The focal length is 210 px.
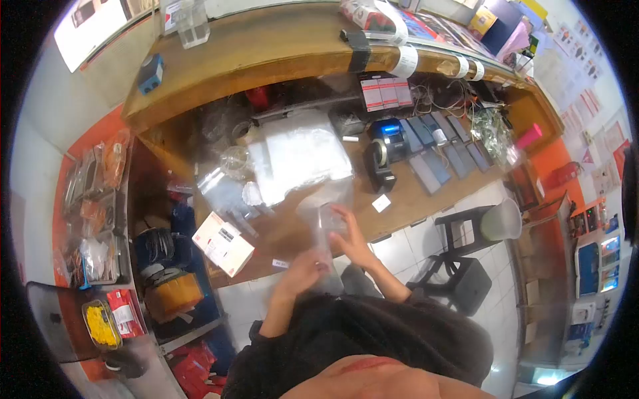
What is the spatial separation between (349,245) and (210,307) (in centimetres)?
124.1

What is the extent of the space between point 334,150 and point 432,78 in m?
0.69

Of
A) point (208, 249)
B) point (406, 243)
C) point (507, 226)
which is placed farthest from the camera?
point (406, 243)

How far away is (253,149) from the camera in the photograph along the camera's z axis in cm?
66.3

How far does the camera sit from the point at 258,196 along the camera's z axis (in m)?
0.63

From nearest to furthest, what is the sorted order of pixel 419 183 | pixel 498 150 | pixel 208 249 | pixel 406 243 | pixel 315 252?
pixel 315 252 < pixel 208 249 < pixel 419 183 < pixel 498 150 < pixel 406 243

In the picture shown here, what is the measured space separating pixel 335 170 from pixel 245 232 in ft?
1.15

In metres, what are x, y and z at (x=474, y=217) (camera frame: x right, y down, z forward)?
(1.000, 0.154, 1.100)

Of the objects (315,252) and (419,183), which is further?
(419,183)

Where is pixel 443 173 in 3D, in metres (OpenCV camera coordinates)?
(0.494, -0.087, 0.748)

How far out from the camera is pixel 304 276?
40.3 cm

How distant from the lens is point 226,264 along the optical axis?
1.621 feet

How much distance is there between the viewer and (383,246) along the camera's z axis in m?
1.53

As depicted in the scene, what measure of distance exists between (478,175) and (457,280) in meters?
0.59

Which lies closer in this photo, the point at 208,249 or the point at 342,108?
the point at 208,249

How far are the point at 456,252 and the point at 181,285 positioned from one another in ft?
6.50

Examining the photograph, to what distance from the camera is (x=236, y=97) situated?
2.146 feet

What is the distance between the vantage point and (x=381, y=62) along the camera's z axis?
402 millimetres

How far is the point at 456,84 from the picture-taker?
82.3 cm

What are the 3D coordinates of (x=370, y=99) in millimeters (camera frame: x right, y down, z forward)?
(174, -364, 716)

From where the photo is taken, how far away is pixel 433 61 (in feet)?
1.39

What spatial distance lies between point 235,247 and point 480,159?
44.47 inches

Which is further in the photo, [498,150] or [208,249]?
[498,150]
